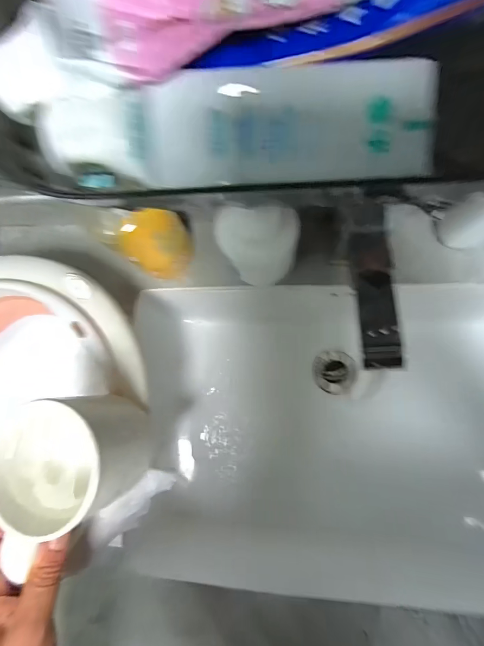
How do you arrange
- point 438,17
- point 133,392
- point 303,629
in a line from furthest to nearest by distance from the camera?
point 303,629, point 133,392, point 438,17

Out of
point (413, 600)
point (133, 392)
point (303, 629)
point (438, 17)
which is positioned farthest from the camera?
point (413, 600)

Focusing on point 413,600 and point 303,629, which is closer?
point 303,629

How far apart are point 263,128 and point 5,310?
14.87 inches

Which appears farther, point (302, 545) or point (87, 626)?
point (302, 545)

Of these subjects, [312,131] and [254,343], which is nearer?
[312,131]

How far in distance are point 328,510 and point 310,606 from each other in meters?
0.13

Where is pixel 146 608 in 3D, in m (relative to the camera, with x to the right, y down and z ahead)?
(-0.106, 0.316, 0.379)

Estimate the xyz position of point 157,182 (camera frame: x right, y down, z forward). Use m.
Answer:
(-0.031, -0.052, 0.127)

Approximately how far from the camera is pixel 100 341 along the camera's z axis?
1.047 ft

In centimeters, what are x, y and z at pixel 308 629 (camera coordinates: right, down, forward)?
(6.6, 30.6, 34.1)

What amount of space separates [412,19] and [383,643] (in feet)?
1.57

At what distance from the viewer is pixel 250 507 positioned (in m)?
0.47

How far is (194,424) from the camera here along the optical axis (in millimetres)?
487

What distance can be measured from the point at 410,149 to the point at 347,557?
0.49m

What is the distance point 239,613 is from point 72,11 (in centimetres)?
47.0

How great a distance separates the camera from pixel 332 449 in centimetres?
47.9

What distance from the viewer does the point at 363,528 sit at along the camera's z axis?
17.68 inches

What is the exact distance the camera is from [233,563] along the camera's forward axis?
0.44 m

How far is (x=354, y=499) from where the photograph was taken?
461 millimetres

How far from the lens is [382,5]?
0.11m

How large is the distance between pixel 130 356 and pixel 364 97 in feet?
0.88

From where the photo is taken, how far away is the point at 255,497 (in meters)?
0.47
